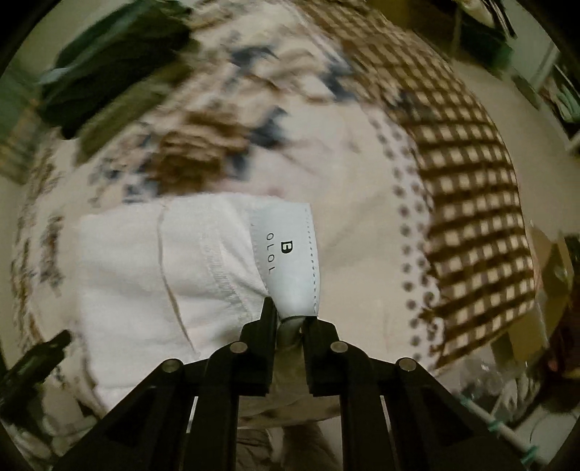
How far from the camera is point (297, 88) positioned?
0.195 m

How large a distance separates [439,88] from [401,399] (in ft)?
1.035

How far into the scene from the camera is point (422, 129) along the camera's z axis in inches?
6.79

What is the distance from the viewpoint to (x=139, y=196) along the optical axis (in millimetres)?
202

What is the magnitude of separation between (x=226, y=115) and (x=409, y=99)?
20.2 centimetres

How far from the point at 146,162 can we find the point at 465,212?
0.343m

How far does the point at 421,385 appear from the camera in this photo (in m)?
0.053

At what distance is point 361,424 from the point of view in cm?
4.2

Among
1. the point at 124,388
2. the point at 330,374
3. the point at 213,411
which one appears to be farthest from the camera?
the point at 124,388

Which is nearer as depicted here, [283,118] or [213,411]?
[213,411]

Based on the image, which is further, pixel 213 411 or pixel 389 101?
pixel 389 101

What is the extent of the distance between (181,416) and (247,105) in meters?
0.252

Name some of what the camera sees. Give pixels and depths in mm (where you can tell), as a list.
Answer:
- pale label (286, 253)
- brown checked cover (471, 181): 159 mm
- floral blanket (355, 202)
- white pants (145, 275)

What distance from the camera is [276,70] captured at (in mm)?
204

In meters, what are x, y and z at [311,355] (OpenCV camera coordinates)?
(0.009, 0.041, 0.077)

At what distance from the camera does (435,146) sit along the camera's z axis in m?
0.168

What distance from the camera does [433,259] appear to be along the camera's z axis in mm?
159

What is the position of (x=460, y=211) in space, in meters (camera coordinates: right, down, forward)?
(0.159, -0.032, 0.159)
